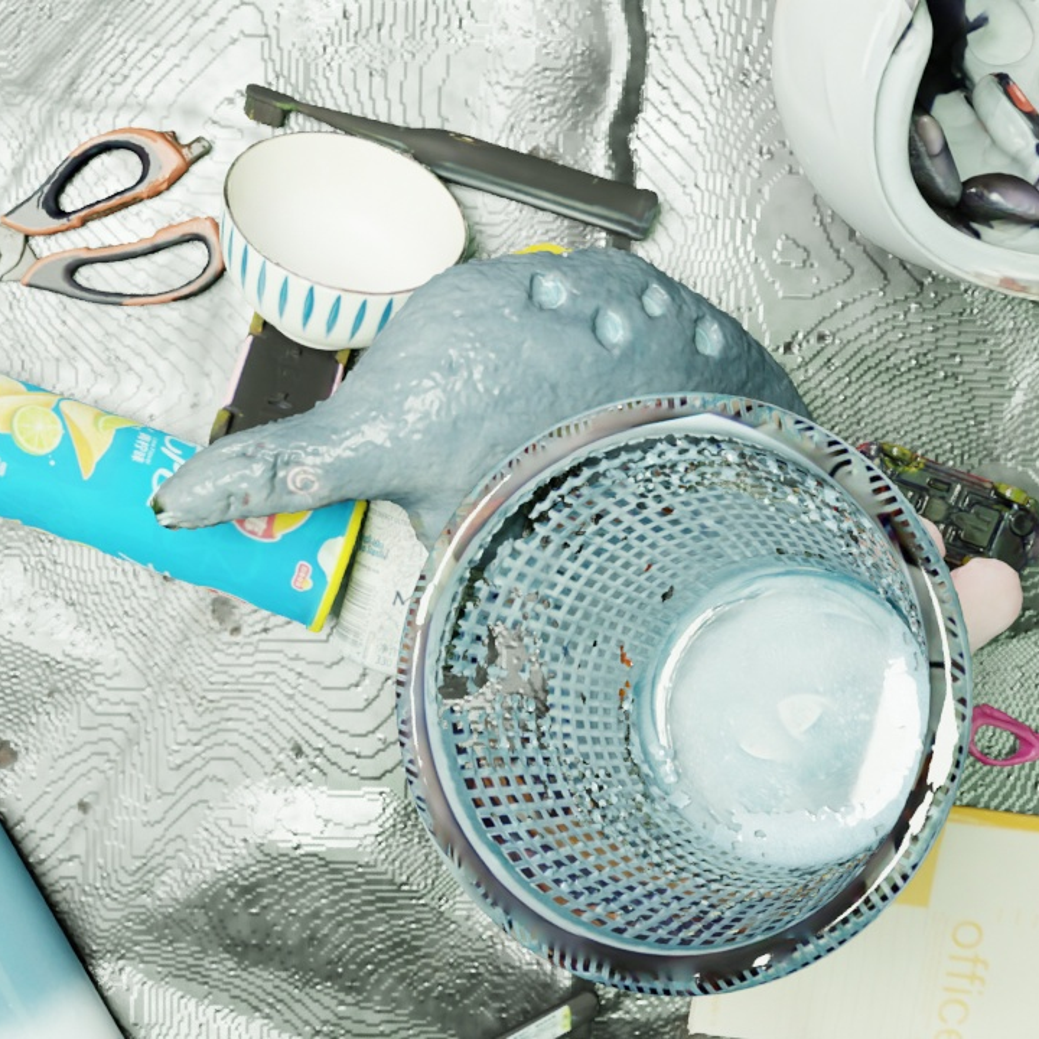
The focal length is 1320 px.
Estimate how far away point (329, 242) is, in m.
0.604
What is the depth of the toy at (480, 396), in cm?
60.3
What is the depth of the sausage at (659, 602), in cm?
69.0
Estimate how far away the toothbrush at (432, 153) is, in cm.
66.4
